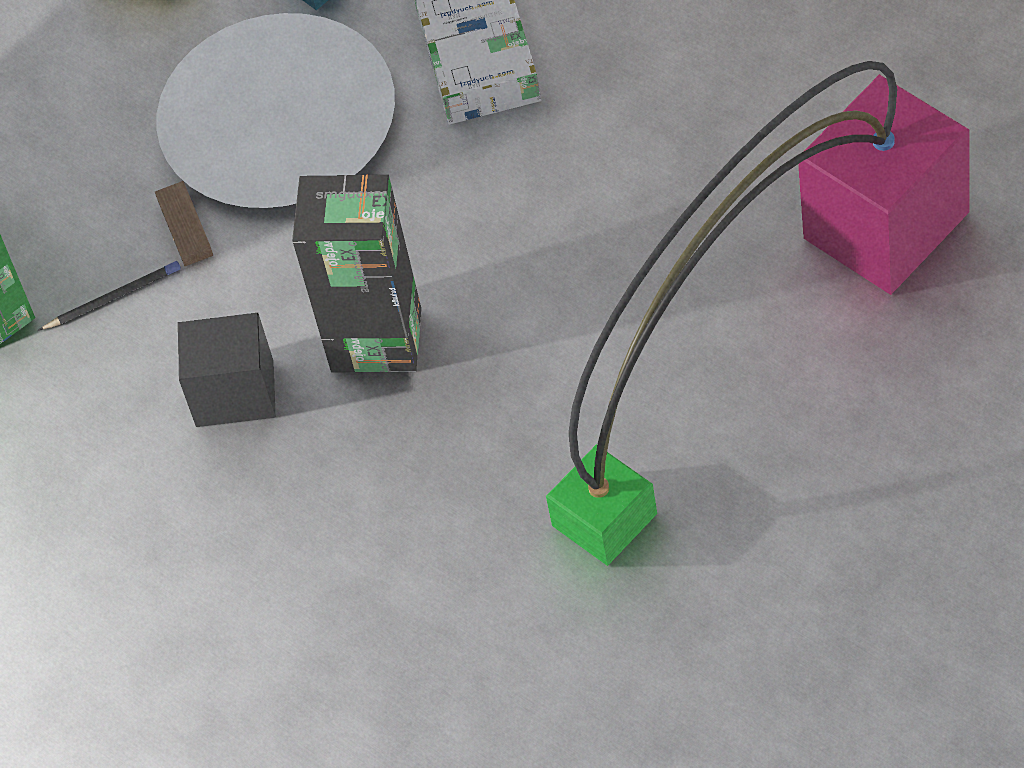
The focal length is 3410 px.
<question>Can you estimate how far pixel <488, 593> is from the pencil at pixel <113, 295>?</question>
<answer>1.5 feet</answer>
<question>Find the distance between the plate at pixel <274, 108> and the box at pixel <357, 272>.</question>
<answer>1.1 feet</answer>
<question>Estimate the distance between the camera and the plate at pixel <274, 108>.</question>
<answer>10.0 feet</answer>
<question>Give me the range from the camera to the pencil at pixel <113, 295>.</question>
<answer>9.7 feet</answer>
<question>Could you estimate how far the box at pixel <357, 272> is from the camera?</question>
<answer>9.1 feet</answer>
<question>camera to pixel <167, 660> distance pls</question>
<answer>9.1 feet</answer>
